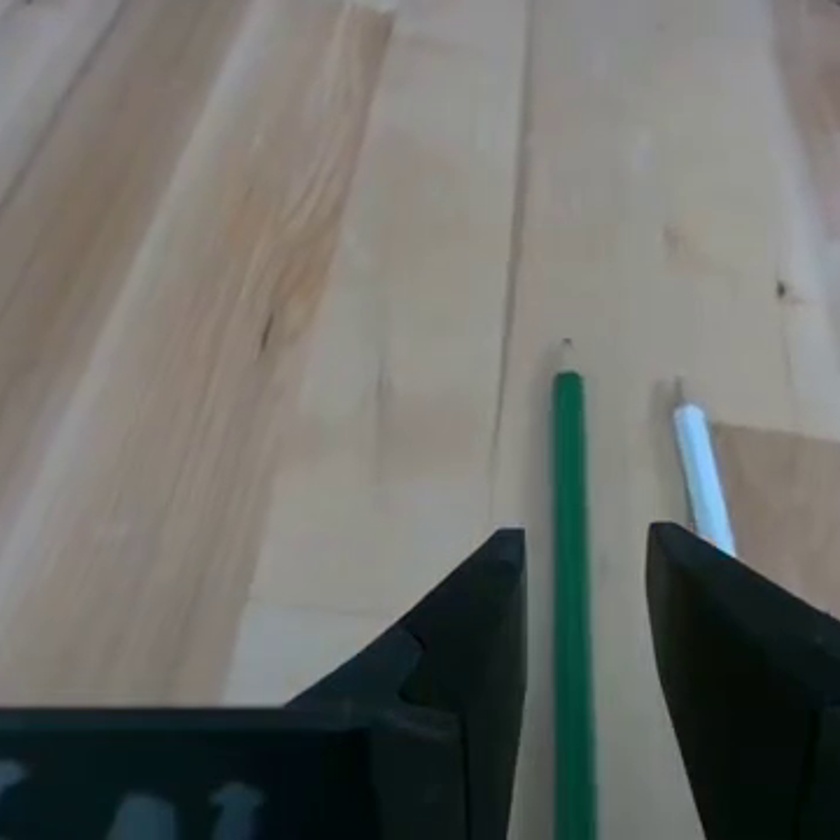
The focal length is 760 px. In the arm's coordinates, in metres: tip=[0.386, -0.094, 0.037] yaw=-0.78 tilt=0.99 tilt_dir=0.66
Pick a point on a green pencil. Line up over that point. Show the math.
Green pencil: at (568, 561)
Going straight down, the gripper lands at: (524, 652)
Gap right in the picture ≈ 0.009 m
Gap up in the picture ≈ 0.018 m
Picture right, in the arm's axes = (cos(yaw), sin(yaw)) = (cos(-0.78), sin(-0.78)) = (0.711, -0.703)
Picture up, in the arm's axes = (-sin(yaw), cos(yaw)) = (0.703, 0.711)
Move = gap right · picture right + gap up · picture up = 0.009 · (0.711, -0.703) + 0.018 · (0.703, 0.711) = (0.019, 0.006) m
New position = tip + move = (0.386, -0.094) + (0.019, 0.006) = (0.405, -0.088) m
Length of the move = √(0.019² + 0.006²) = 0.01992 m
Already lined up (within 0.02 m)? 0.01992 < 0.02, so yes
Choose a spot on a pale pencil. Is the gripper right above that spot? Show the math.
Pale pencil: at (698, 477)
Going straight down, the gripper lands at: (524, 652)
Gap right in the picture ≈ 0.039 m
Gap up in the picture ≈ 0.040 m
Picture right, in the arm's axes = (cos(yaw), sin(yaw)) = (cos(-0.78), sin(-0.78)) = (0.711, -0.703)
Picture up, in the arm's axes = (-sin(yaw), cos(yaw)) = (0.703, 0.711)
Move = gap right · picture right + gap up · picture up = 0.039 · (0.711, -0.703) + 0.040 · (0.703, 0.711) = (0.056, 0.001) m
New position = tip + move = (0.386, -0.094) + (0.056, 0.001) = (0.442, -0.093) m
Length of the move = √(0.056² + 0.001²) = 0.056 m
Lined up (within 0.02 m)? 0.056 ≥ 0.02, so no
